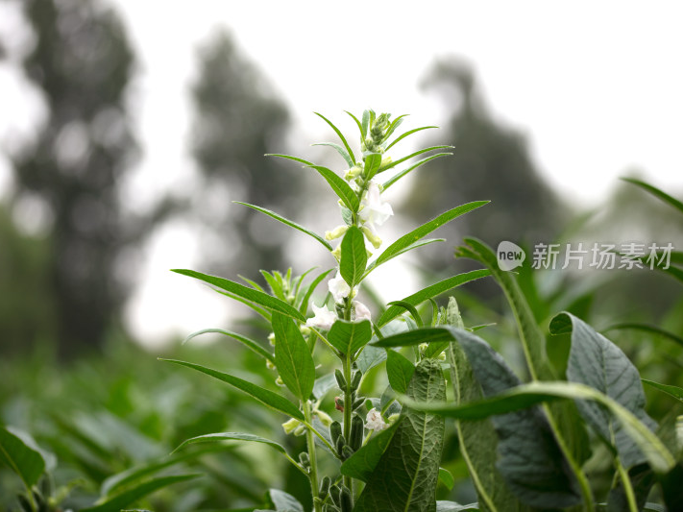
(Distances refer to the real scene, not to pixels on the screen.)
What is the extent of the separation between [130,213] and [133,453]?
20.3m

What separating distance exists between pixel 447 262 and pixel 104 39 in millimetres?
15461

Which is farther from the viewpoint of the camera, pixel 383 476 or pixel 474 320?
pixel 474 320

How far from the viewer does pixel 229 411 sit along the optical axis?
1.33 metres

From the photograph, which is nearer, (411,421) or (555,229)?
(411,421)

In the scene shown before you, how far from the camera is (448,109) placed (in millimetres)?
25585

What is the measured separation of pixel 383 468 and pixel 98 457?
94cm

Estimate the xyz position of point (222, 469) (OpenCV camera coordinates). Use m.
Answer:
(-0.24, 0.44, 1.09)

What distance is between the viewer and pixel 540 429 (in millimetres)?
407

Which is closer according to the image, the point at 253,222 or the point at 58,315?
the point at 58,315

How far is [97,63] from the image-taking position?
1969 centimetres

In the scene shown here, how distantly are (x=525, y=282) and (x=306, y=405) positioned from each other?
2.62 ft

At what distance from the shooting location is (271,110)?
24.3 meters

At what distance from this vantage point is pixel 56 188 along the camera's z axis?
1869 centimetres

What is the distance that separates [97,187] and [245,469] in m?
20.3

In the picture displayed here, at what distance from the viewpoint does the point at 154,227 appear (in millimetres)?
20402

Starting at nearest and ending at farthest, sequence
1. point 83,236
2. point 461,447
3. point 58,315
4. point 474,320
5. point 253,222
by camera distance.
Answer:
point 461,447, point 474,320, point 58,315, point 83,236, point 253,222

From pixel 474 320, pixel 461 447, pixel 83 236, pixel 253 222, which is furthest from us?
pixel 253 222

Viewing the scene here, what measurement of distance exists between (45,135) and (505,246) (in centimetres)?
2156

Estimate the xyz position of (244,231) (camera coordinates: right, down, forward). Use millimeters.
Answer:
(-4132, -1063, 22621)

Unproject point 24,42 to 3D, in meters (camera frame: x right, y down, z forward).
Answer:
(-11.53, -7.76, 19.10)

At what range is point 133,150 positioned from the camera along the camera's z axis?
19.9 m

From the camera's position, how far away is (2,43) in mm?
18985
